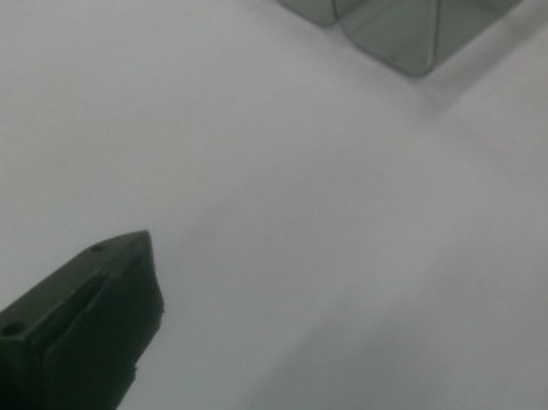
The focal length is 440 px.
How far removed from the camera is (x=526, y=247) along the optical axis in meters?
0.141

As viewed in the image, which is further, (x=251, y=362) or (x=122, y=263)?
(x=251, y=362)

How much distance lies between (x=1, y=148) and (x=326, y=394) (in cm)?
20.0

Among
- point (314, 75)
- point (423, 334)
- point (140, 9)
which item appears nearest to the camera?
point (423, 334)

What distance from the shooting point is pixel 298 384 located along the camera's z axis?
0.135 m

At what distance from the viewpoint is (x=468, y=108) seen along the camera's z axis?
0.178m

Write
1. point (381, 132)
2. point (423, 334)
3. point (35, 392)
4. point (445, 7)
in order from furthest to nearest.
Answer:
point (381, 132)
point (445, 7)
point (423, 334)
point (35, 392)

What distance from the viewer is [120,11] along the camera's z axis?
280mm

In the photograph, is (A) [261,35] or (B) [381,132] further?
(A) [261,35]

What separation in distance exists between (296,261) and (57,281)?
0.094m

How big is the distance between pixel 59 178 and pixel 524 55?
0.712ft

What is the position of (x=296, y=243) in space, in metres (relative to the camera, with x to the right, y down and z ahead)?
(0.009, 0.014, 0.163)

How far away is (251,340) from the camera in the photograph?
0.147 metres

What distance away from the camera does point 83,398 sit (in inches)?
2.77

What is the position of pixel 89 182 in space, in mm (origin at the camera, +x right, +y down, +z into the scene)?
(-81, -10, 204)

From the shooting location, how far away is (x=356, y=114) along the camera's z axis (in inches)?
7.50

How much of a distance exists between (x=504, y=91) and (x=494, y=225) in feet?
0.218

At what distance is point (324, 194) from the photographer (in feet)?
0.562

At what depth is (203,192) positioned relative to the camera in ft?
0.610

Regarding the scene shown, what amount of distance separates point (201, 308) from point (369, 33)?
13.9 centimetres

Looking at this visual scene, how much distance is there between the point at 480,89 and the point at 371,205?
74 mm

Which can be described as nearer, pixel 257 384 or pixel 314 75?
pixel 257 384

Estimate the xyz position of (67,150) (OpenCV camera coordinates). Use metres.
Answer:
(-0.097, -0.026, 0.219)
